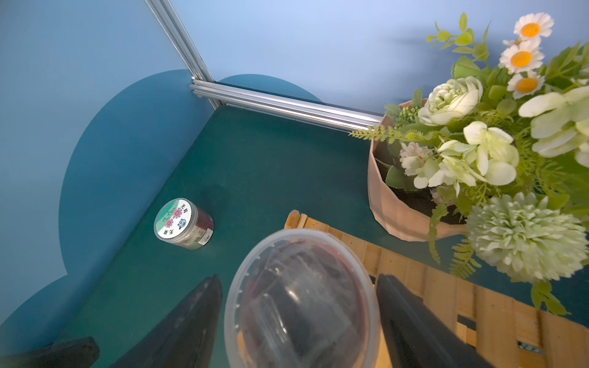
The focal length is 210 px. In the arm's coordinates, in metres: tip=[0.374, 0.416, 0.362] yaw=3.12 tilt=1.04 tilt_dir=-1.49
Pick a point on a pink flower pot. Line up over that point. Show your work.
Pink flower pot: at (392, 204)
Spot straight below the gripper: (296, 290)
Error right in the picture ≈ 0.103 m
Error up in the picture ≈ 0.108 m
Picture right, in the arm's axes = (cos(yaw), sin(yaw)) = (cos(3.12), sin(3.12)) = (-1.000, 0.022)
Picture up, in the arm's axes = (-sin(yaw), cos(yaw)) = (-0.022, -1.000)
Move = error right × picture right + error up × picture up = 0.103 × (-1.000, 0.022) + 0.108 × (-0.022, -1.000) = (-0.105, -0.106) m
New position = tip + move = (0.374, 0.416) + (-0.105, -0.106) = (0.269, 0.310) m
Length of the move = √((-0.105)² + (-0.106)²) = 0.149 m
Already lined up (within 0.02 m)? 0.149 ≥ 0.02, so no
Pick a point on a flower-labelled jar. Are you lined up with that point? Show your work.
Flower-labelled jar: at (182, 222)
Spot straight below the gripper: (296, 290)
Error right in the picture ≈ -0.270 m
Error up in the picture ≈ 0.133 m
Picture right, in the arm's axes = (cos(yaw), sin(yaw)) = (cos(3.12), sin(3.12)) = (-1.000, 0.022)
Picture up, in the arm's axes = (-sin(yaw), cos(yaw)) = (-0.022, -1.000)
Move = error right × picture right + error up × picture up = -0.270 × (-1.000, 0.022) + 0.133 × (-0.022, -1.000) = (0.267, -0.139) m
New position = tip + move = (0.374, 0.416) + (0.267, -0.139) = (0.641, 0.277) m
Length of the move = √(0.267² + (-0.139)²) = 0.301 m
Lined up (within 0.02 m)? 0.301 ≥ 0.02, so no
